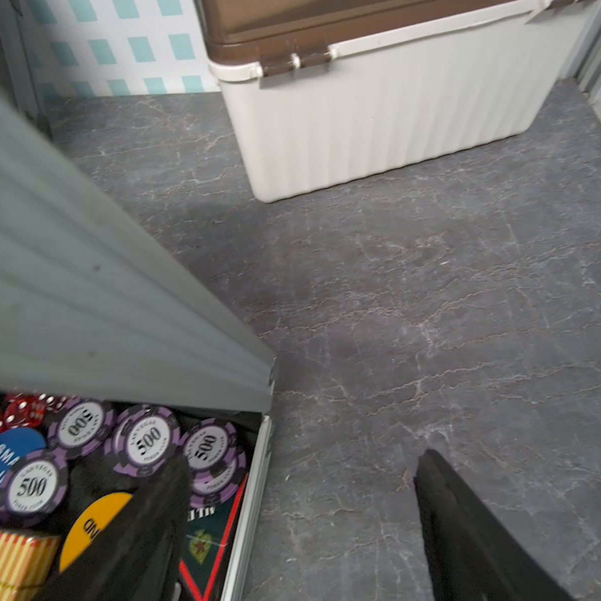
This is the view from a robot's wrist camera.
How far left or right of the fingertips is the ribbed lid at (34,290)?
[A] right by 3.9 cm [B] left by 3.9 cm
[B] left by 3.9 cm

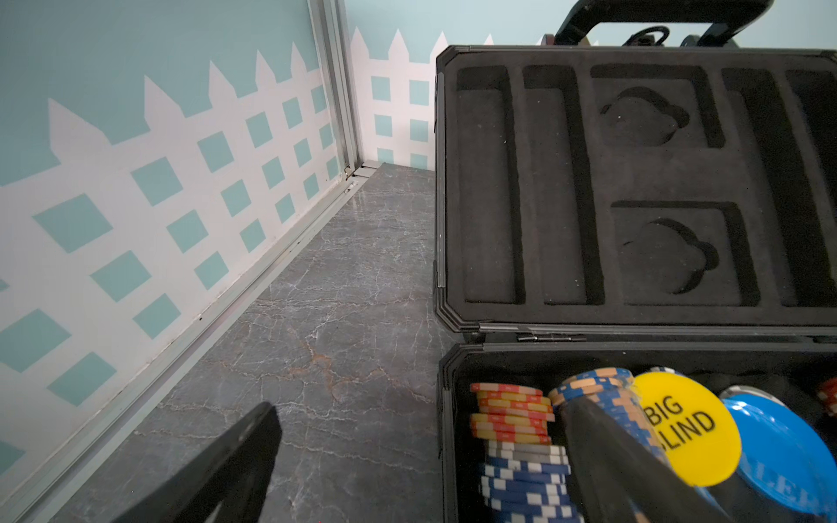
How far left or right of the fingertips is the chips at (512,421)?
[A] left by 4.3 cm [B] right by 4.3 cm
[B] right by 4.3 cm

